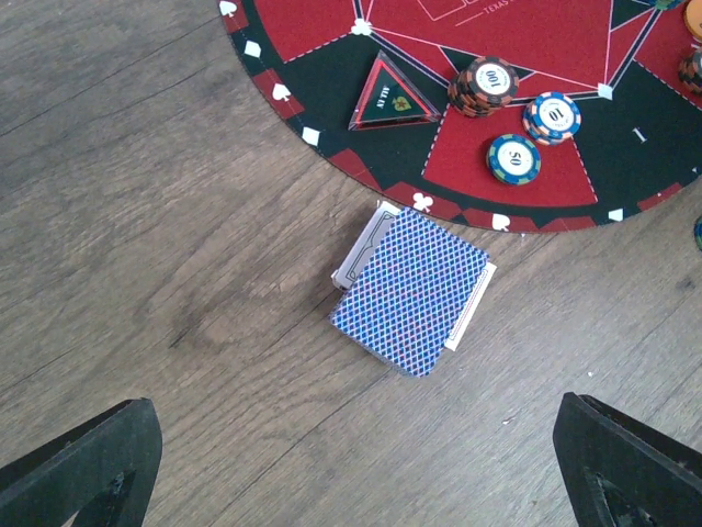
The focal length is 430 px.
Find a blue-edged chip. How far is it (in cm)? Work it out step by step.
Pixel: (512, 154)
Edges: (488, 151), (540, 168)
Size in pixels = √((540 − 488)² + (168 − 151)²) = 55 px
Real size ≈ 4.1 cm
Depth = focal length × real size / size in pixels = 430 × 4.1 / 55 = 32.1 cm
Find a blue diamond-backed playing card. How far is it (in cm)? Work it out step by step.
Pixel: (400, 307)
Edges: (374, 354), (448, 232)
Size in pixels = √((448 − 374)² + (354 − 232)²) = 143 px
Real size ≈ 8.7 cm
Depth = focal length × real size / size in pixels = 430 × 8.7 / 143 = 26.2 cm
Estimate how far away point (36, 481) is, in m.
0.06
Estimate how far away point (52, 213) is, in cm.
28.3
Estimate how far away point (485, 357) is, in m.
0.29
